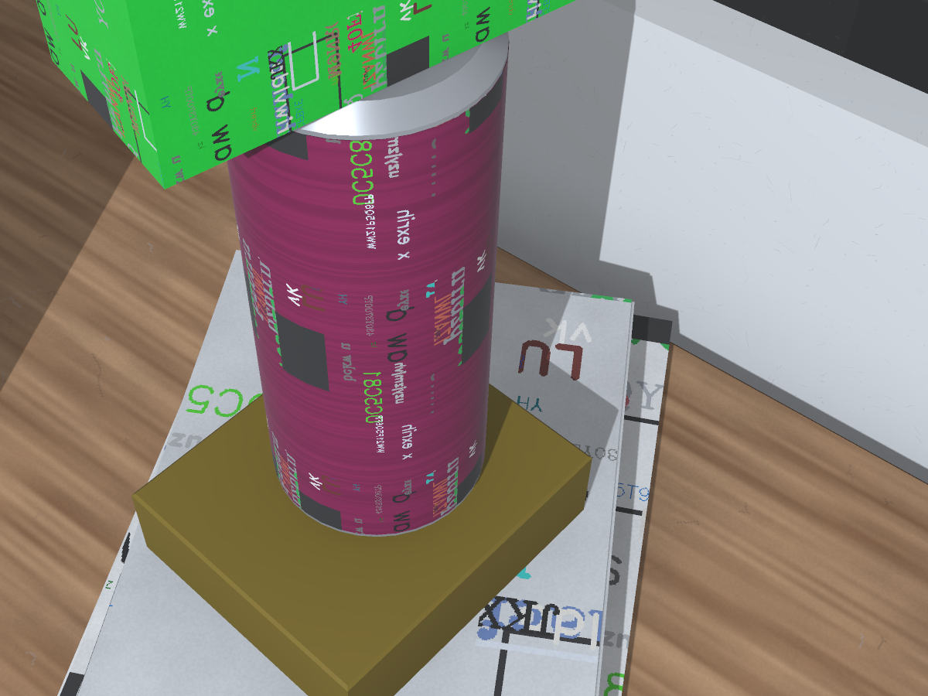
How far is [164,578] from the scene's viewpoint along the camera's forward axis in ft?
1.131

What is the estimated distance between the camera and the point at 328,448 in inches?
11.56

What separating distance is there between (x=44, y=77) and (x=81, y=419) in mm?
170

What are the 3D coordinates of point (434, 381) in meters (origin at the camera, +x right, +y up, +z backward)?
(-0.006, -0.007, -0.279)

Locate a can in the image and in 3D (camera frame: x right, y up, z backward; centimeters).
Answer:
(379, 294), at (-1.6, 1.0, -25.2)

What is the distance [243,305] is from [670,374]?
139mm

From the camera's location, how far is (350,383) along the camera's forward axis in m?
0.274

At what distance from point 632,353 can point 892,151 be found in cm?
10.8

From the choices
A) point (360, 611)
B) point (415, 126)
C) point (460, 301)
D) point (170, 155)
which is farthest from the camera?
point (360, 611)

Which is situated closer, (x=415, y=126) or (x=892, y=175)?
(x=415, y=126)

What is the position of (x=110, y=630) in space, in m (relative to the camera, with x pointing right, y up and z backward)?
(-0.088, -0.071, -0.335)

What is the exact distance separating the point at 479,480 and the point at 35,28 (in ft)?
1.040

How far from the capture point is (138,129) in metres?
0.202

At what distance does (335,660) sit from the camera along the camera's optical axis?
30.3 cm

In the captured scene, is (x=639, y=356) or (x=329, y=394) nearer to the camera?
(x=329, y=394)

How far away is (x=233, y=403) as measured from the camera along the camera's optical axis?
381mm

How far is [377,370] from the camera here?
0.270m

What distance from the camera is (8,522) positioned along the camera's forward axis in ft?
1.292
